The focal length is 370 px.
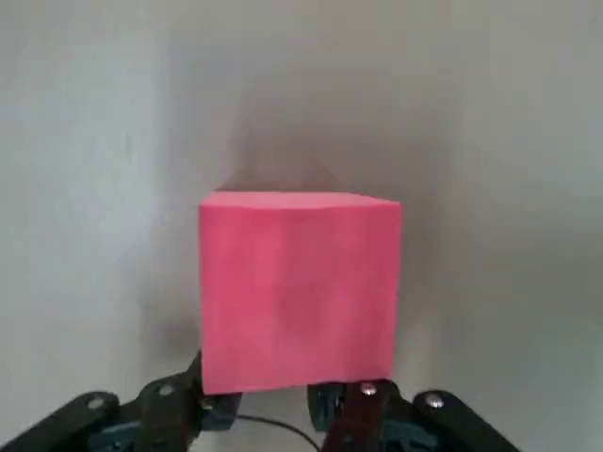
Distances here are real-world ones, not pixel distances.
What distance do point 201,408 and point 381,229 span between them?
0.074 metres

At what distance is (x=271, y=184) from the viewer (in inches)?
6.40

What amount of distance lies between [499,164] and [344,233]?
0.409 ft

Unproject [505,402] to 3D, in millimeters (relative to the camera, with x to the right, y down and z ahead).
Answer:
(114, 98, 205)

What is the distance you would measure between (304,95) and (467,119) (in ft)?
0.266

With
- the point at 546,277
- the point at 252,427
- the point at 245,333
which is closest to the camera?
the point at 245,333

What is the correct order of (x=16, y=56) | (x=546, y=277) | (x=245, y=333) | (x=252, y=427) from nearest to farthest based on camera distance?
(x=245, y=333) → (x=16, y=56) → (x=252, y=427) → (x=546, y=277)

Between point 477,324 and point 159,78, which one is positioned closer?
point 159,78

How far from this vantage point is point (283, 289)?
10.1 cm

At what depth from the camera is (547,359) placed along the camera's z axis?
206 millimetres

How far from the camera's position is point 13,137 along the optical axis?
0.141 meters

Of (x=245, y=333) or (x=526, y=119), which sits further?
(x=526, y=119)

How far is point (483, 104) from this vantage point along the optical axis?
0.580ft

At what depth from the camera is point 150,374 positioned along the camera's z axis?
16.4cm

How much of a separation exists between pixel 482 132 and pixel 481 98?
1.6 cm

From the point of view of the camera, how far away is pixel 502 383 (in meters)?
0.202

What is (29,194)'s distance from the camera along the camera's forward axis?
0.145 m

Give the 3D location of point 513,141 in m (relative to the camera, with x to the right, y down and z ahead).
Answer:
(0.105, -0.045, 0.183)

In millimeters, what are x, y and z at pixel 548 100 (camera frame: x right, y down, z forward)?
(124, -66, 183)

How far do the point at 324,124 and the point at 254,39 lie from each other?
0.151 feet

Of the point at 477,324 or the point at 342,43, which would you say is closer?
the point at 342,43

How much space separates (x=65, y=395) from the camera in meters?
0.158

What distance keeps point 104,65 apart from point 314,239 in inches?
4.53
